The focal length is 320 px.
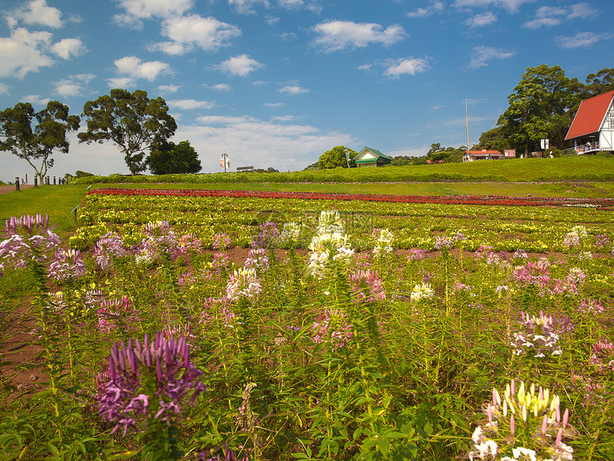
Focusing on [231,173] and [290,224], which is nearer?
[290,224]

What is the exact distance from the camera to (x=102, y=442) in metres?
1.97

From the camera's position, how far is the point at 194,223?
1076cm

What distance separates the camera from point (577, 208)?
17408 millimetres

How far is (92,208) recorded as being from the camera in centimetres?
1225

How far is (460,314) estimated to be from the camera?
9.70 ft

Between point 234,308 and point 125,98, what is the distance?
5018 cm

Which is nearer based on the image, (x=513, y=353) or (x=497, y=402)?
(x=497, y=402)

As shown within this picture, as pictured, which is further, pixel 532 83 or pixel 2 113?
pixel 532 83

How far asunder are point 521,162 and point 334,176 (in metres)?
23.7

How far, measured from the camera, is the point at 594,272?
5688mm

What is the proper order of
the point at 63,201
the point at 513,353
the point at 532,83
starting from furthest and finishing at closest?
the point at 532,83 → the point at 63,201 → the point at 513,353

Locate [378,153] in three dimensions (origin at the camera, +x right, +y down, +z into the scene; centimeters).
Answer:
(1457, -1558, 6410)

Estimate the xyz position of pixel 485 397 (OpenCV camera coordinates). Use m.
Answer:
(1.24, 1.16, 2.19)

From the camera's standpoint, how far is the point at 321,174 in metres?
34.4

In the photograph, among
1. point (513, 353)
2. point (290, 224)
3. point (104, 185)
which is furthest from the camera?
point (104, 185)

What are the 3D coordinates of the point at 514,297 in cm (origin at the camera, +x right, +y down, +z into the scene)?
(223, 71, 337)

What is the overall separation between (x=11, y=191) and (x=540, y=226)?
89.1ft

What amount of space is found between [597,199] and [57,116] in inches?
2236

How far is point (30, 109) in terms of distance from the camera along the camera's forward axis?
39381 mm

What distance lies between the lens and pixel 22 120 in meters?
39.1

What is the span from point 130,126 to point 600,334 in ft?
164

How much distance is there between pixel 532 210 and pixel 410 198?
255 inches
